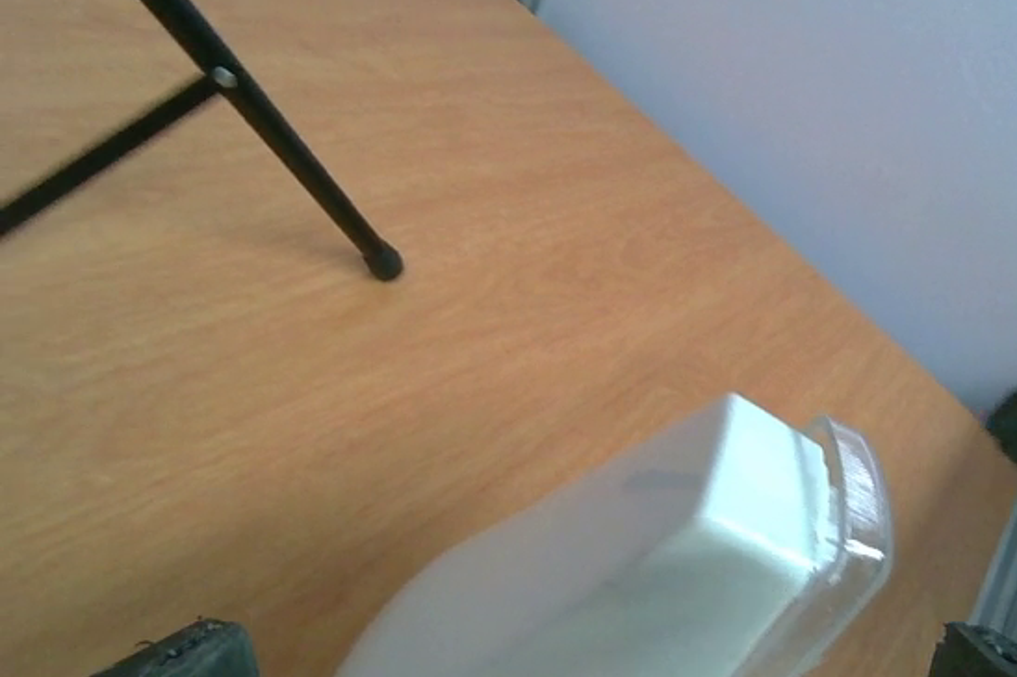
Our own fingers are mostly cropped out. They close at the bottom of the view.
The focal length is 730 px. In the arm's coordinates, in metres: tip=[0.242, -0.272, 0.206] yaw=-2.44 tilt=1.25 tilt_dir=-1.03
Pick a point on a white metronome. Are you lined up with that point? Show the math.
White metronome: at (563, 674)
Where the gripper would land, going straight down: below the image
Error right in the image ≈ 0.020 m
Error up in the image ≈ 0.025 m
Image right, in the arm's axes = (cos(yaw), sin(yaw)) = (cos(-2.44), sin(-2.44)) = (-0.764, -0.645)
Image up, in the arm's axes = (-sin(yaw), cos(yaw)) = (0.645, -0.764)
Move = error right · image right + error up · image up = 0.020 · (-0.764, -0.645) + 0.025 · (0.645, -0.764) = (0.001, -0.032) m
Target = tip + move = (0.242, -0.272) + (0.001, -0.032) = (0.243, -0.304) m
Length of the move = √(0.001² + (-0.032)²) = 0.032 m
Lined up (within 0.02 m)? 0.032 ≥ 0.02, so no
